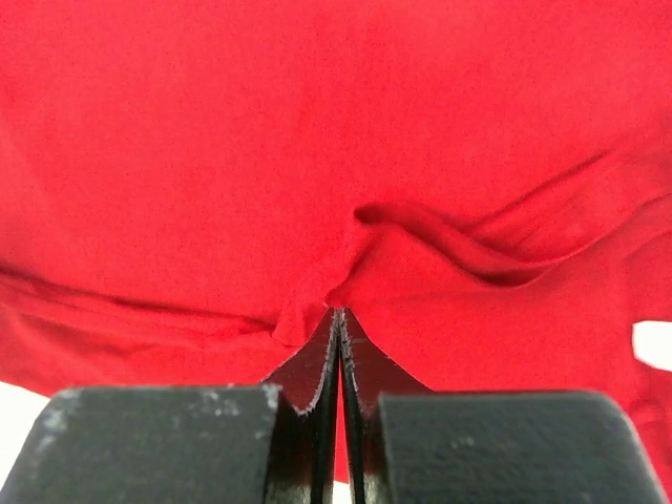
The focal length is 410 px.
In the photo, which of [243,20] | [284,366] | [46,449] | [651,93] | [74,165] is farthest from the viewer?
[74,165]

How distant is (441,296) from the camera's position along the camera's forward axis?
24.5 centimetres

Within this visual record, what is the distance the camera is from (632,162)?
20.4 cm

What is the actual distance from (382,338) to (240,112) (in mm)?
168

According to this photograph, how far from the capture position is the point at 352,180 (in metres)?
0.25

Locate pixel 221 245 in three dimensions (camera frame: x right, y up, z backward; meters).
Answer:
(-0.084, 0.009, -0.281)

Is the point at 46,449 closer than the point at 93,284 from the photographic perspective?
Yes

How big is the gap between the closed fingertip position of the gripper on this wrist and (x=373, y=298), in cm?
10.9

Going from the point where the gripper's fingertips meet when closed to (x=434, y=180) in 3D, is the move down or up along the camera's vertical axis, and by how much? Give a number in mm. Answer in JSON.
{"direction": "up", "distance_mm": 62}

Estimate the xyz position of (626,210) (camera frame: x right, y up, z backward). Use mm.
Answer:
(144, 25, -209)

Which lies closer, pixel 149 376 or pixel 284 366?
pixel 284 366

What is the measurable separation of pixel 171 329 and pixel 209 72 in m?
0.18

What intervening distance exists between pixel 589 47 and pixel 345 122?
0.424ft

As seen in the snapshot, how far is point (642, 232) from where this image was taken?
0.21m

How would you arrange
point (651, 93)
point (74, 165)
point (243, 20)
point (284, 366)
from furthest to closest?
point (74, 165) → point (243, 20) → point (651, 93) → point (284, 366)

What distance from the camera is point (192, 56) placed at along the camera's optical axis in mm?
262

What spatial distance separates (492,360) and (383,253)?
9.0 cm

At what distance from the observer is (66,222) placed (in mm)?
314

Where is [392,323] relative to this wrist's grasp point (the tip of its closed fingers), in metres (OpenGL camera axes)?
(0.031, -0.022, -0.106)

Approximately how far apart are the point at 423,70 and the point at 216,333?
21.3cm

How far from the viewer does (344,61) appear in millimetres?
236

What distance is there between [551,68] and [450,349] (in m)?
0.16

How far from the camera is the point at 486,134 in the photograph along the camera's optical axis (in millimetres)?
222

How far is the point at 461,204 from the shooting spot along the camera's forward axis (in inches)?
9.15

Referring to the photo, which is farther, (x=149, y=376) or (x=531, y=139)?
(x=149, y=376)

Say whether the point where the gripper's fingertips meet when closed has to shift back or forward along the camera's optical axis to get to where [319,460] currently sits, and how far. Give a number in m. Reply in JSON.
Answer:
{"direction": "back", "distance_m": 0.095}

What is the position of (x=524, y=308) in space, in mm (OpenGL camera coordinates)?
(101, -28, -232)
